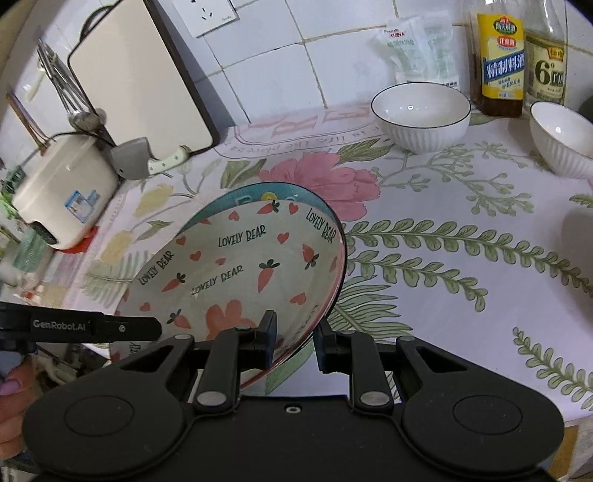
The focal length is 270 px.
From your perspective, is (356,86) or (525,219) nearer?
(525,219)

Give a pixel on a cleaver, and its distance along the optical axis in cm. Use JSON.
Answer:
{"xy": [143, 163], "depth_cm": 52.2}

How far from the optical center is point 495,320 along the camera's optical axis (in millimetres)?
165

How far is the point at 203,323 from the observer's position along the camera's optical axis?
0.190 metres

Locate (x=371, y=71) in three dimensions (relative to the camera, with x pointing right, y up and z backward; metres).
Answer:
(0.125, 0.290, -0.350)

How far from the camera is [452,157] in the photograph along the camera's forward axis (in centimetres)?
27.0

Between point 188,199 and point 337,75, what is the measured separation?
31.3cm

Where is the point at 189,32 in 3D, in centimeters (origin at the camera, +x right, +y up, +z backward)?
(-17.3, 37.7, -32.6)

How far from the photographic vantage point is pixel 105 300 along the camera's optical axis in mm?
357

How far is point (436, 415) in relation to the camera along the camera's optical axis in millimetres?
47

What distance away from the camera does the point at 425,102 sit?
282 millimetres

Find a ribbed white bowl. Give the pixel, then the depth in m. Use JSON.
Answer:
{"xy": [421, 117], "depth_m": 0.291}

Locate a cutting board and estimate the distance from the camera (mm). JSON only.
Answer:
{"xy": [137, 82], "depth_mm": 380}

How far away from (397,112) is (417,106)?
31mm

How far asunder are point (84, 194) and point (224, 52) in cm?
42.4

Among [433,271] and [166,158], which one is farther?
[166,158]

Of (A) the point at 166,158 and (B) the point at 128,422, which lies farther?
(A) the point at 166,158

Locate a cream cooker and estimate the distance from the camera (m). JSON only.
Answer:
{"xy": [63, 189], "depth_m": 0.428}

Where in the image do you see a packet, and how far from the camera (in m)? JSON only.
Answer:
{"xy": [423, 48], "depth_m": 0.265}

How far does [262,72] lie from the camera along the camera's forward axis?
1.277 ft

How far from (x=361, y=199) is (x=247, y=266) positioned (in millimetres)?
145

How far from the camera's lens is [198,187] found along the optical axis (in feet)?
1.368
